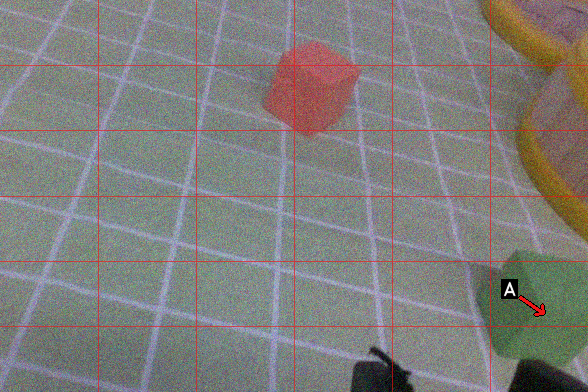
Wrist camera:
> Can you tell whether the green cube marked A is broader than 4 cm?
yes
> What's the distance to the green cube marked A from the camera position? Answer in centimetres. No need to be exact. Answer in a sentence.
In this image, the depth of the green cube marked A is roughly 27 cm.
